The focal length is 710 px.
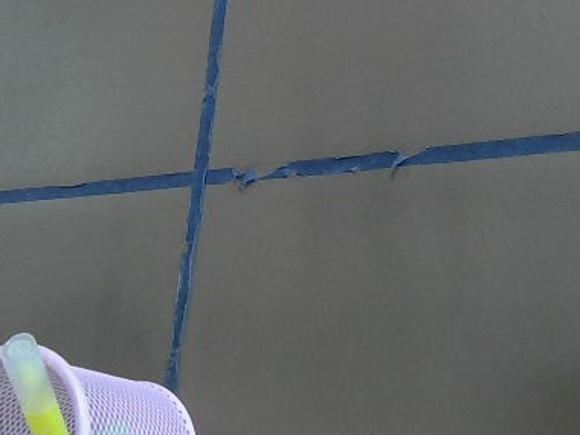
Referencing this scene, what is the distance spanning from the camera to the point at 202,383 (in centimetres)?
38.1

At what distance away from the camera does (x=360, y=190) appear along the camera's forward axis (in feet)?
1.260

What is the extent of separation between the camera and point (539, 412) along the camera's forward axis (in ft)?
1.026

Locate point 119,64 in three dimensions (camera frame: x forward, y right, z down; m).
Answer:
(0.492, -0.120, -0.107)

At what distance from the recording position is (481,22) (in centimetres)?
39.0

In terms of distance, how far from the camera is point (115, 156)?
46.3cm

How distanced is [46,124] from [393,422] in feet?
1.055

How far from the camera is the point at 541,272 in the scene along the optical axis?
0.333 m

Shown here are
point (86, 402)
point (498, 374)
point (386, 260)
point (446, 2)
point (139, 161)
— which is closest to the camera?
point (86, 402)

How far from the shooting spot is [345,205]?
38.5 cm

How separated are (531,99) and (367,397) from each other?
17.2 centimetres

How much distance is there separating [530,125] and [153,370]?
0.241m

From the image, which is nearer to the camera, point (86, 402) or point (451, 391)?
point (86, 402)

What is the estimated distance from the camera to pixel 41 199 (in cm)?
47.6

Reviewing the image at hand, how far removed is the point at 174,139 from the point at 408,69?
0.153m

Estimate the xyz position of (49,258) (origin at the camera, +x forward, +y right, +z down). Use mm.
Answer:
(455, -156, 27)

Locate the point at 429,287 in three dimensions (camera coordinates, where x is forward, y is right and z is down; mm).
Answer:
(351, 69, 35)

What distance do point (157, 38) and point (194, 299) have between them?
0.194 metres

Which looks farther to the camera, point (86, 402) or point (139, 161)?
point (139, 161)

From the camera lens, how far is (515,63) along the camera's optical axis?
1.228 ft

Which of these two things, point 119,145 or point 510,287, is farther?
point 119,145

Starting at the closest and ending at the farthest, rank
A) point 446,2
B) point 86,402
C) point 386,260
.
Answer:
point 86,402, point 386,260, point 446,2
